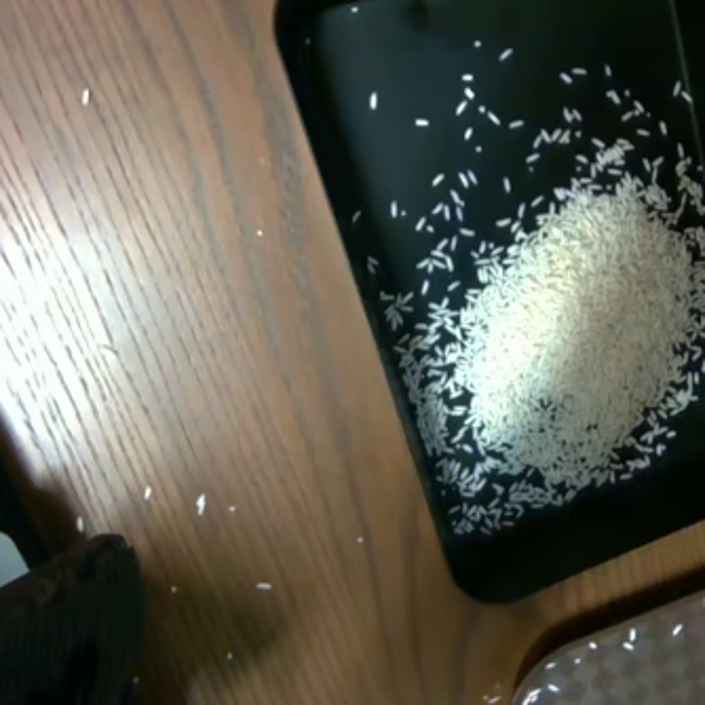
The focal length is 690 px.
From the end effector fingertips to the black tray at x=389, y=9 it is 24.6 centimeters.
